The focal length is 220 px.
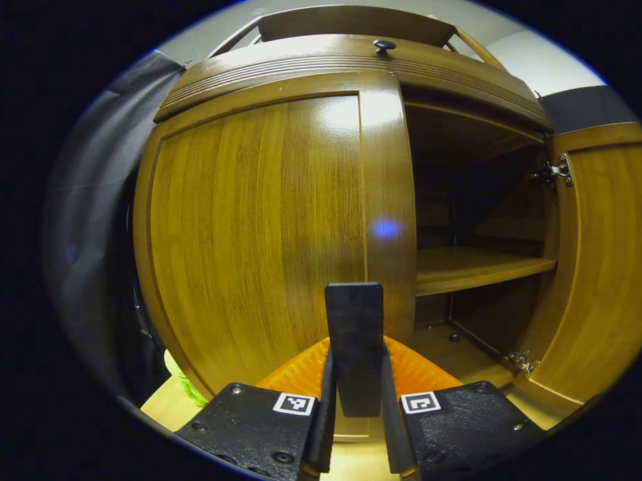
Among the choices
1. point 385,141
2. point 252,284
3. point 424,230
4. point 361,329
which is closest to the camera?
point 361,329

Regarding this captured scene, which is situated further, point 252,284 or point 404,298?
point 252,284

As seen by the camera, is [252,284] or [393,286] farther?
[252,284]

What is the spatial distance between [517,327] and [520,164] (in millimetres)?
314

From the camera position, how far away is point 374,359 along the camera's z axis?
9.9 cm

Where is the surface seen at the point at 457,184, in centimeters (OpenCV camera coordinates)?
(30.3, -14.8, 39.7)

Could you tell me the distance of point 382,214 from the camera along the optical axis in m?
0.13

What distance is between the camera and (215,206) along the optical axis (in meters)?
0.15

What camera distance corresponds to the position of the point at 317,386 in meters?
0.08

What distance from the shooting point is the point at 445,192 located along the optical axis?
0.43 meters

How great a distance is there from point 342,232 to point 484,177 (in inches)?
14.19

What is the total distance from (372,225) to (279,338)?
0.12 metres

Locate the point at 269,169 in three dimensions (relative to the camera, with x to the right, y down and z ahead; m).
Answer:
(-0.039, -0.057, 0.143)

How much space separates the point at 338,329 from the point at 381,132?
14.0cm

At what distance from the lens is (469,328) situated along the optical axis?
0.37 metres

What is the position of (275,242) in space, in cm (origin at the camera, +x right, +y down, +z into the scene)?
(-3.2, 0.1, 14.5)

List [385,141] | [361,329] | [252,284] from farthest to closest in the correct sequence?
1. [252,284]
2. [385,141]
3. [361,329]

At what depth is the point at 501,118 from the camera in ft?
0.42

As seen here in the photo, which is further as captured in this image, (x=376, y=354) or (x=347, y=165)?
(x=347, y=165)

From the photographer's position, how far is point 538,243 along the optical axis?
0.19 meters

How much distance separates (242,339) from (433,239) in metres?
0.45

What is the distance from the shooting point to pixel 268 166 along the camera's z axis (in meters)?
0.14

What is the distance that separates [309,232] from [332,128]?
8.7 centimetres
